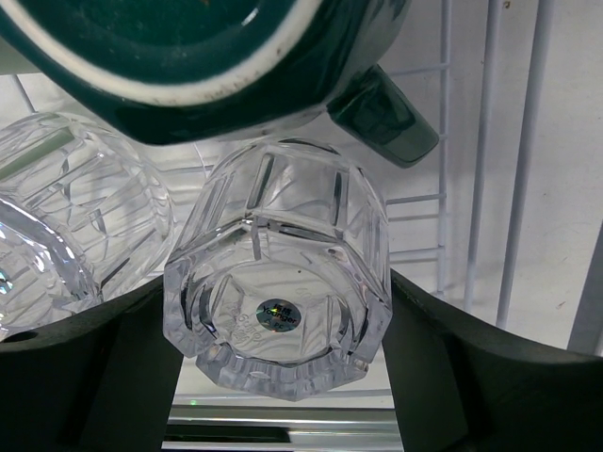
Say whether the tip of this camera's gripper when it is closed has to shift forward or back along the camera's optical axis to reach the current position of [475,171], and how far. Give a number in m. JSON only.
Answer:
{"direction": "forward", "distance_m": 0.042}

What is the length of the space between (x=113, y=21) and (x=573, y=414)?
3.07 inches

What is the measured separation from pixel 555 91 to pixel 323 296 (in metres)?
0.15

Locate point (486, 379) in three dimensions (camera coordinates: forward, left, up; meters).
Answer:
(0.062, -0.032, -0.026)

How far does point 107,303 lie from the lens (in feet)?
0.33

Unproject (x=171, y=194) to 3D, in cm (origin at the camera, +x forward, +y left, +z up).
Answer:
(21.6, 7.5, 2.0)

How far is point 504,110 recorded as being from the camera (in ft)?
0.57

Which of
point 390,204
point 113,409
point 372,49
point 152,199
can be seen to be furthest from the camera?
point 390,204

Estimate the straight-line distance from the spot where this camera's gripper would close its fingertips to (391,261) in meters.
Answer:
0.10

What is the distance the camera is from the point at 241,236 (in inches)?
3.71

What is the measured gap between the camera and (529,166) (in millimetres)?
186

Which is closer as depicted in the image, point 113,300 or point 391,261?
point 113,300

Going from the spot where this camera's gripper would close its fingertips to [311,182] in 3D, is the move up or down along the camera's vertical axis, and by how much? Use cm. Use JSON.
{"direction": "up", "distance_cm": 3.2}

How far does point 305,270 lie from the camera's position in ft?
0.32

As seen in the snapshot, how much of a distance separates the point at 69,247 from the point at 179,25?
0.09 m

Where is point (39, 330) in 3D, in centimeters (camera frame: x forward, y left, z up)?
(8.1, 5.8, -2.3)

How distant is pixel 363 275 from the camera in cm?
9.8

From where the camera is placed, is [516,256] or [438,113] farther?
[516,256]

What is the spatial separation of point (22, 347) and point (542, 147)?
21.4 cm

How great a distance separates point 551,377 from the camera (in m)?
0.05

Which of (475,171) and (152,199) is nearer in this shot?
(152,199)

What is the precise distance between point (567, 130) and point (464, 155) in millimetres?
47

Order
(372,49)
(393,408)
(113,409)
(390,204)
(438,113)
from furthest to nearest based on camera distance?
(393,408), (390,204), (438,113), (113,409), (372,49)

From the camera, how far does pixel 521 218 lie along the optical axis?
20.2 centimetres

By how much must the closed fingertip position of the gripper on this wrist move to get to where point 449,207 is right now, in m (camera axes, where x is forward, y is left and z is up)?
(0.054, -0.089, 0.029)

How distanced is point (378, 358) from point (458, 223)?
12.2cm

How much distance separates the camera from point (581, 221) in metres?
0.20
